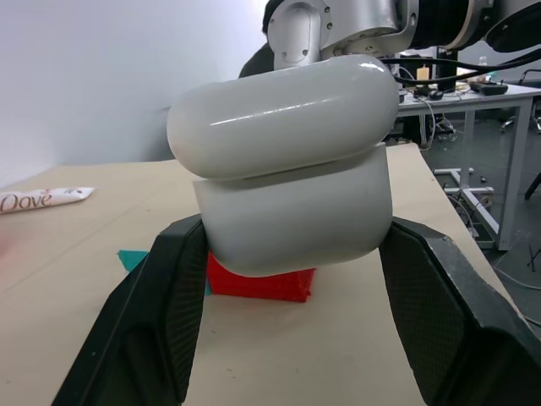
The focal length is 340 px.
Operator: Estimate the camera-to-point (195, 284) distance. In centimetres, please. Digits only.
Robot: 7.9
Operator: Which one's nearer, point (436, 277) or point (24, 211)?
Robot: point (436, 277)
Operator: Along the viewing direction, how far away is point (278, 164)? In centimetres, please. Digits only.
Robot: 7.9
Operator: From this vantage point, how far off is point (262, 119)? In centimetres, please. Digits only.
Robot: 7.5
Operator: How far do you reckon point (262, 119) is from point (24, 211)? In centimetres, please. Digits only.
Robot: 58.5
